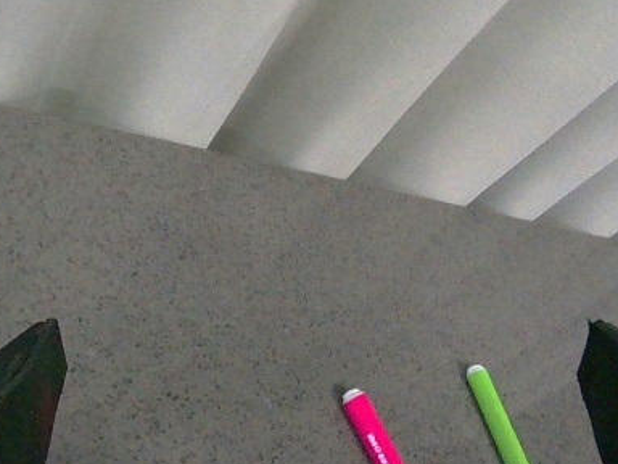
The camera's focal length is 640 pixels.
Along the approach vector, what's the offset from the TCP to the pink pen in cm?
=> 18.7cm
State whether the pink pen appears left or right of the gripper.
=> right
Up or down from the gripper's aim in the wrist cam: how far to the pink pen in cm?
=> 24.1cm down
